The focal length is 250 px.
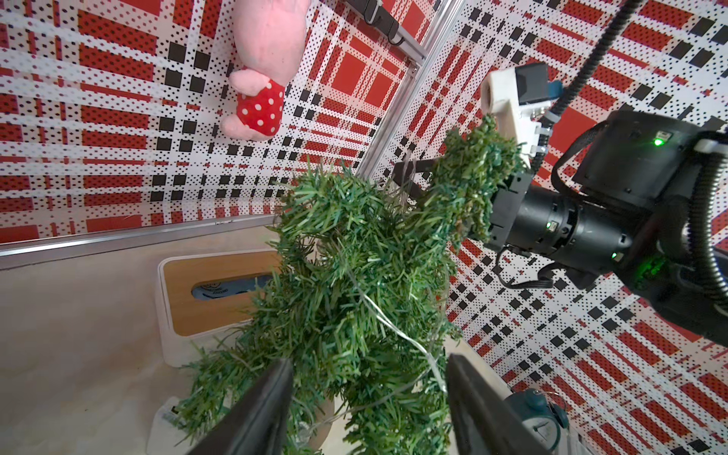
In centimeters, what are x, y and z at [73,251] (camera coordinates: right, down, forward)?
(-42.0, 3.6, 36.4)

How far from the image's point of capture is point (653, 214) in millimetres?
193

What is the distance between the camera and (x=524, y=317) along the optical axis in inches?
24.48

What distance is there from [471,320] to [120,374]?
70.0 cm

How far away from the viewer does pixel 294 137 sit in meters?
0.574

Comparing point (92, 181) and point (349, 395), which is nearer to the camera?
point (349, 395)

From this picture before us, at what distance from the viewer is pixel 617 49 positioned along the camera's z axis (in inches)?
18.66

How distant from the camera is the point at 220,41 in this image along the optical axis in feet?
1.203

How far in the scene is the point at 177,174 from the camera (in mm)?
456

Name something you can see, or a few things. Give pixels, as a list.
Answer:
- thin clear string light (389, 324)

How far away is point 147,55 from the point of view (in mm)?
326

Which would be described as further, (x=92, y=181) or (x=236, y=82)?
(x=92, y=181)

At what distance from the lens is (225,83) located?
410 mm

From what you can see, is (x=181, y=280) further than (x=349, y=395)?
Yes

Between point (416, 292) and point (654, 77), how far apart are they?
0.615m

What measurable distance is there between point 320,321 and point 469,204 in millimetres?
123

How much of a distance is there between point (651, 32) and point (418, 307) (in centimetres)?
64.2

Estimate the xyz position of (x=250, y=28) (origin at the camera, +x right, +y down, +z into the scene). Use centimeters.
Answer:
(-13.8, -21.6, 30.0)
